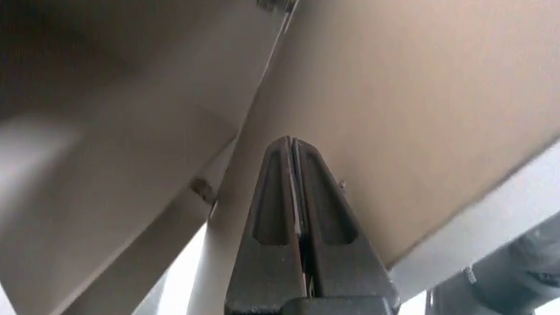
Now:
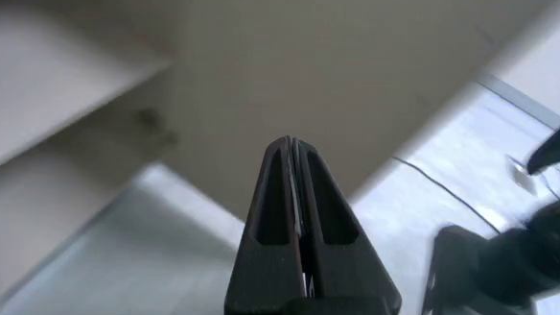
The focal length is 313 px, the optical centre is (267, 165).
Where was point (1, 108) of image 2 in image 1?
[96, 194]
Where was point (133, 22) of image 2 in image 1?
[199, 93]
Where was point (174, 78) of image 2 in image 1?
[237, 145]
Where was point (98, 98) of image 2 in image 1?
[181, 176]
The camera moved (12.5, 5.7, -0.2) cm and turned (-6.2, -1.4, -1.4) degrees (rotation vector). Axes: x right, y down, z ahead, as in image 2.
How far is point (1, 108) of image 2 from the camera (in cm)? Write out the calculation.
In image 1: (96, 194)
Lens distortion: small
With the camera's turn undone = (96, 194) rotated by (6.2, 1.4, 1.4) degrees = (106, 156)
Disparity in x = 106 − 1 = 105 px
Pixels from centre = 106 − 267 = -161 px
Depth = (focal length × move right − pixels from centre × move ahead) / disparity = (313 × 12.5 − (-161) × (-0.2)) / 105 = (3912.5 − 32.2) / 105 = 3880.3 / 105 = 37.0 cm
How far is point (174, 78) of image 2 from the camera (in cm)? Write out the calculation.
In image 1: (237, 145)
Lens distortion: small
With the camera's turn undone = (237, 145) rotated by (6.2, 1.4, 1.4) degrees = (245, 110)
Disparity in x = 245 − 174 = 71 px
Pixels from centre = 245 − 267 = -22 px
Depth = (focal length × move right − pixels from centre × move ahead) / disparity = (313 × 12.5 − (-22) × (-0.2)) / 71 = (3912.5 − 4.4) / 71 = 3908.1 / 71 = 55.0 cm
